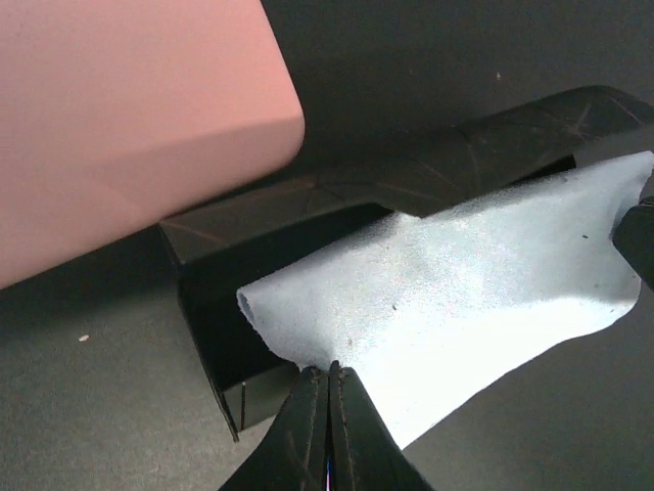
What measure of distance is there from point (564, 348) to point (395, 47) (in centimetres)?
17.8

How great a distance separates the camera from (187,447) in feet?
0.46

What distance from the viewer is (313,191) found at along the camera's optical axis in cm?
9.3

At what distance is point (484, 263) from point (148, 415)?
0.12 m

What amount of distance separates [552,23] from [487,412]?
19.5 centimetres

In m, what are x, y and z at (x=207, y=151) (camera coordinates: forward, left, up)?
(0.106, 0.032, 0.026)

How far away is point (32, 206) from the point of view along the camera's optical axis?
91 mm

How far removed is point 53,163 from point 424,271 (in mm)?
96

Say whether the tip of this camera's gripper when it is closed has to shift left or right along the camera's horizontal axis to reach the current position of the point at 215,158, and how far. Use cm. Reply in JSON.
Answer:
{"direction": "left", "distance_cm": 3.1}

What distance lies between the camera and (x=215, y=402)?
14.2 centimetres

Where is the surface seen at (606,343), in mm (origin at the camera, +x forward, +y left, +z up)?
(231, -162, -55)

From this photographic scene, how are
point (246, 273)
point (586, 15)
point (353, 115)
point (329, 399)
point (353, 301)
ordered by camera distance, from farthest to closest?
point (586, 15)
point (353, 115)
point (246, 273)
point (353, 301)
point (329, 399)

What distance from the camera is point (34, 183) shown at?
91mm

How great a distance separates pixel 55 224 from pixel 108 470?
0.09 metres

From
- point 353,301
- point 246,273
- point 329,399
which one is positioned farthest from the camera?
point 246,273

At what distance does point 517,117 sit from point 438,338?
2.81 inches

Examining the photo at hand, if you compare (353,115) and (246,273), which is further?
(353,115)

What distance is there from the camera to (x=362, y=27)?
155 millimetres

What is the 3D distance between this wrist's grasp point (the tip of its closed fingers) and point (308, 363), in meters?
0.008

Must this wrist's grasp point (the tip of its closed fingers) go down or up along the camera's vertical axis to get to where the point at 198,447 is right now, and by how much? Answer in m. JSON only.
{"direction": "down", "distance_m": 0.037}

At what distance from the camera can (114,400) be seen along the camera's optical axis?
0.424 ft

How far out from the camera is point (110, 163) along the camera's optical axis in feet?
0.32

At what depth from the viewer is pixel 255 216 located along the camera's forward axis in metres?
0.09

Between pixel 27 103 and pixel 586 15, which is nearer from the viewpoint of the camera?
pixel 27 103

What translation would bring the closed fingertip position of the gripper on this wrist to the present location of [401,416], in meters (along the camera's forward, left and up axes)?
(0.017, -0.020, -0.014)

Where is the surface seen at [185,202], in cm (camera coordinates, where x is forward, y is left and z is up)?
(10.6, 3.8, 1.2)
